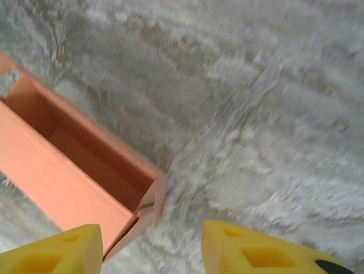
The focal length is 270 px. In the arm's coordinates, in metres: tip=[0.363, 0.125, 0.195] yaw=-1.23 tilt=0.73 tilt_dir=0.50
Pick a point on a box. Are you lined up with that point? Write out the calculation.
Box: pixel (46, 167)
Spot straight below the gripper: (177, 217)
Offset right in the image ≈ -0.084 m
Offset up in the image ≈ 0.037 m
Image right, in the arm's axes = (cos(yaw), sin(yaw)) = (cos(-1.23), sin(-1.23)) = (0.334, -0.942)
Image up, in the arm's axes = (-sin(yaw), cos(yaw)) = (0.942, 0.334)
Move = offset right · image right + offset up · image up = -0.084 · (0.334, -0.942) + 0.037 · (0.942, 0.334) = (0.007, 0.091) m
Target = tip + move = (0.363, 0.125) + (0.007, 0.091) = (0.370, 0.216) m
Length of the move = √(0.007² + 0.091²) = 0.091 m
Lined up (within 0.02 m)? 0.091 ≥ 0.02, so no
